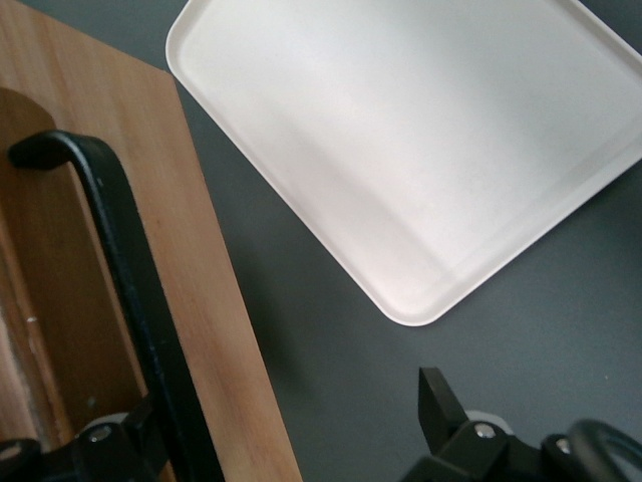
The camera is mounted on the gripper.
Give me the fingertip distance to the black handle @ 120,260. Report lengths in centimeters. About 8.2 cm
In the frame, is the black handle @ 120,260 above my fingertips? Yes
